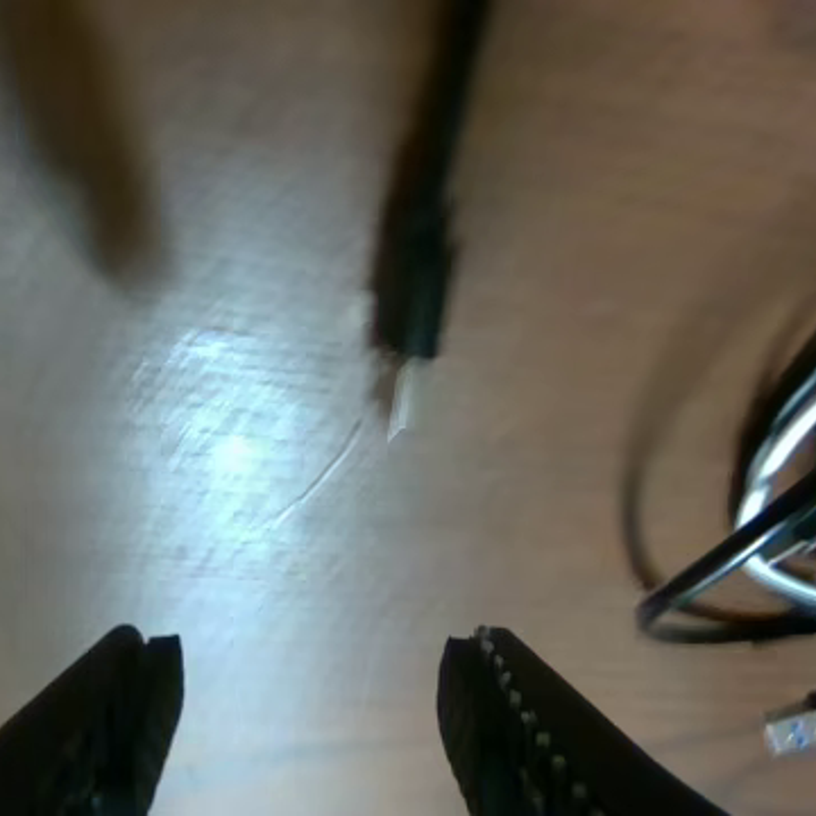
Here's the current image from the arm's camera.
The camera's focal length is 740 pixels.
For alignment with the black plug at pixel (409, 286), is a left correction of the hand required?
[A] No [B] Yes
Answer: A
What forward advance puts the fingertips level with the black plug at pixel (409, 286)?
[A] 8.6cm [B] 4.4cm
Answer: B
